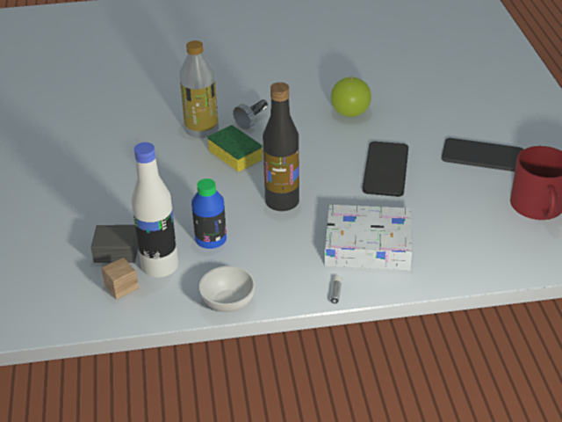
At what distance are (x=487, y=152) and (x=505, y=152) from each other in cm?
3.2

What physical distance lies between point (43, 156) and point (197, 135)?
0.943 feet

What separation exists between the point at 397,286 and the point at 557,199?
1.054 feet

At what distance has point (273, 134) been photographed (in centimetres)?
154.6

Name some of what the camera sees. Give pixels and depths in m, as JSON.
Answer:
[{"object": "bottle", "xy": [208, 215], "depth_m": 1.522}]

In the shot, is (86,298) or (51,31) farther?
(51,31)

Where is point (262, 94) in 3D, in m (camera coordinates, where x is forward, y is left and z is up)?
(1.921, 0.038, 0.234)

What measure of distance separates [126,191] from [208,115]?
0.721 feet

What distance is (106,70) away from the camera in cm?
200.3

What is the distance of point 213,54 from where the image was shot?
6.717 feet

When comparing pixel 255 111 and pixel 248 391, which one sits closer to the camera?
pixel 255 111

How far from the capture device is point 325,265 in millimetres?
1528

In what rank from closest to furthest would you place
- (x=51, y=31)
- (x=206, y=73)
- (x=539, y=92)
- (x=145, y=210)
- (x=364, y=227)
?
1. (x=145, y=210)
2. (x=364, y=227)
3. (x=206, y=73)
4. (x=539, y=92)
5. (x=51, y=31)

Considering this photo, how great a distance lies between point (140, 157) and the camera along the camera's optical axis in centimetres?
138.6

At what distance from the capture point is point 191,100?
1758 millimetres

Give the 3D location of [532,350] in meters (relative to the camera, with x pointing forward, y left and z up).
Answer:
(2.326, -0.613, -0.339)

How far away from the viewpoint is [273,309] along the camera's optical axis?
57.38 inches

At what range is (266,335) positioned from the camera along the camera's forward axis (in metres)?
2.380
